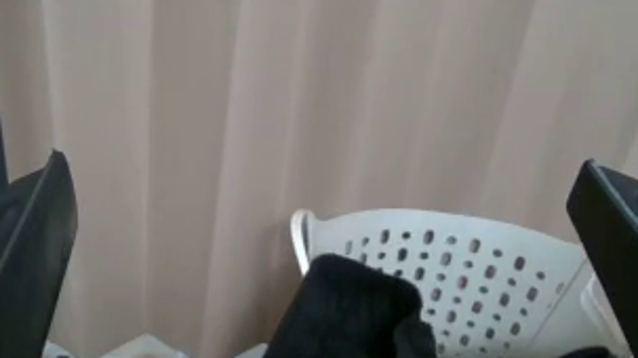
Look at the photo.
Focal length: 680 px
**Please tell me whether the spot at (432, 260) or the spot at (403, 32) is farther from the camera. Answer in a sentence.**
The spot at (432, 260) is farther.

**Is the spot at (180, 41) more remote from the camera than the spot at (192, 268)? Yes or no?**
no

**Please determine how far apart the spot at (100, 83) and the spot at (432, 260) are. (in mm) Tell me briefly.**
Approximately 563 millimetres.

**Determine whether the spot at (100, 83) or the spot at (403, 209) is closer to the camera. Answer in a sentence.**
Pretty sure it's the spot at (100, 83).

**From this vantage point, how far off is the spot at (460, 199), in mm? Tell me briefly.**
1041 millimetres, roughly.

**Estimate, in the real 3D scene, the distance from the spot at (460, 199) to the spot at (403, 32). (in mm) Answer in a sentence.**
My estimate is 293 millimetres.

